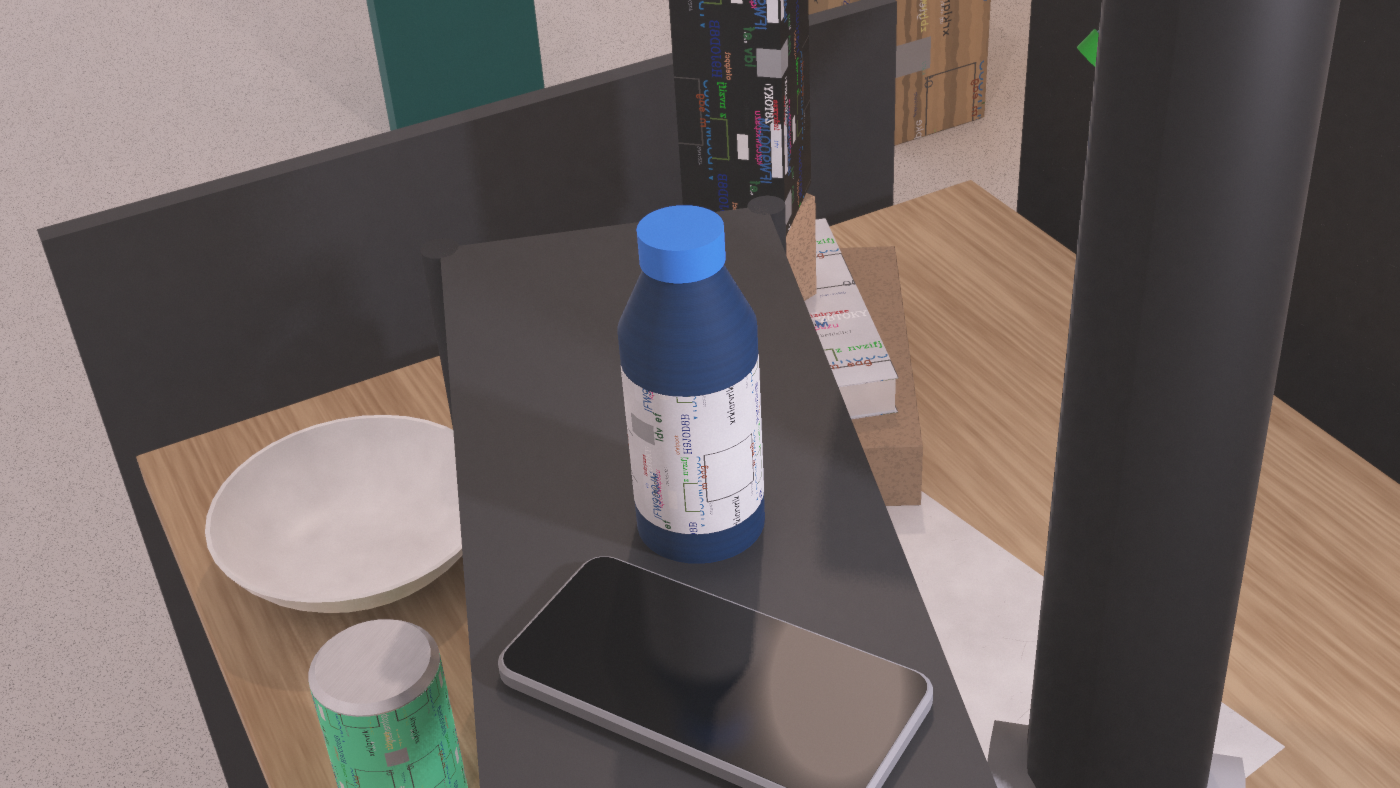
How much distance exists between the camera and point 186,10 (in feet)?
11.92

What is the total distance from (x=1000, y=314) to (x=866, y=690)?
737mm

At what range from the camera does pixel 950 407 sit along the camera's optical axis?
1.17m

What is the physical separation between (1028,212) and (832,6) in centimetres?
160.3

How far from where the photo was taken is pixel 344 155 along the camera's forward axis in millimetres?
1282

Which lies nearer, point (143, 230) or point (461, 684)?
point (461, 684)

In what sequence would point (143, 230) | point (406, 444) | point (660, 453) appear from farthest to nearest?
point (143, 230)
point (406, 444)
point (660, 453)

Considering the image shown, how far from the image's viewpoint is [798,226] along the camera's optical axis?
110.1 centimetres

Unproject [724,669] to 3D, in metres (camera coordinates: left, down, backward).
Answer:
(-0.008, 0.095, -0.569)

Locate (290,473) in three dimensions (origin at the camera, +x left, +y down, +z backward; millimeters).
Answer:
(274, 53, -1105)

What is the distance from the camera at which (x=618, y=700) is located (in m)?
0.56

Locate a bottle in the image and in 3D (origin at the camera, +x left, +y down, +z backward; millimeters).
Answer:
[691,392], at (3, -1, -576)

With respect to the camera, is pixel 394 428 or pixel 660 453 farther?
pixel 394 428

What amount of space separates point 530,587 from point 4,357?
2213 mm

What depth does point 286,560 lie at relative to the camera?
3.504 ft

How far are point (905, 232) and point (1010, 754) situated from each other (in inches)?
28.81

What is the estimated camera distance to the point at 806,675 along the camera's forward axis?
0.56m

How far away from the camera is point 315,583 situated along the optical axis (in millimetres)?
1050
